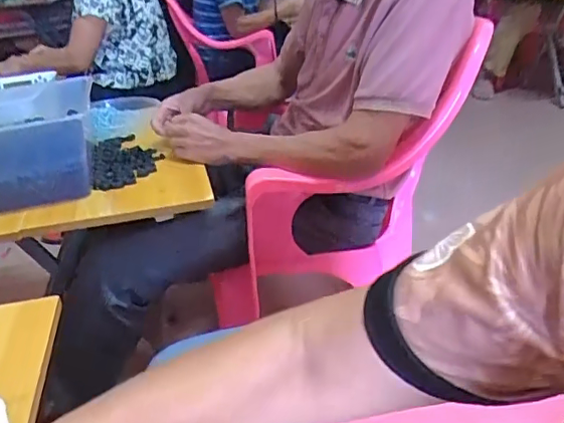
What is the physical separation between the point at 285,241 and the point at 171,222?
0.217m

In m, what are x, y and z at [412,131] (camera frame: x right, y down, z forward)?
(0.203, -0.126, 0.928)

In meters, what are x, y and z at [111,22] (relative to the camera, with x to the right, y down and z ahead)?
(-0.489, -0.542, 1.595)

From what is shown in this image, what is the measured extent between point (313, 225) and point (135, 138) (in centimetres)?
40.4

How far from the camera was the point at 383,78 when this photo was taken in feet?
2.945

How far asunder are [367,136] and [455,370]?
62.9cm

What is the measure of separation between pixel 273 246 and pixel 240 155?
0.584ft

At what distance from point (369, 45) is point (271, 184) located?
0.279 m

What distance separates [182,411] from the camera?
32.2 centimetres

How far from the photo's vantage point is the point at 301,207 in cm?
101.8

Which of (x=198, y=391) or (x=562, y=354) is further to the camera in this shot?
(x=198, y=391)

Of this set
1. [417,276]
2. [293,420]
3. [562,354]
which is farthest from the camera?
[293,420]

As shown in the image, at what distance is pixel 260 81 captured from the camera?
3.849 ft

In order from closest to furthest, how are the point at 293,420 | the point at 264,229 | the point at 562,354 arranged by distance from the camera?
1. the point at 562,354
2. the point at 293,420
3. the point at 264,229

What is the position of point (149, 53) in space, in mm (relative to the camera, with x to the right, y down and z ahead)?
(-403, -479, 1701)

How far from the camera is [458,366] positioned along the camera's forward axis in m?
0.301

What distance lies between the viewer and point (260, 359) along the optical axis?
0.344 metres

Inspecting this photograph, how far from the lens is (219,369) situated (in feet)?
1.107

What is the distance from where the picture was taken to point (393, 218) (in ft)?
3.665

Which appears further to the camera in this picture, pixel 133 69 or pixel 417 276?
pixel 133 69

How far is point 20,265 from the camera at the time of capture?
5.176 ft

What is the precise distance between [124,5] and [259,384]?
1.490m

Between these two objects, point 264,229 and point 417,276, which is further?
point 264,229
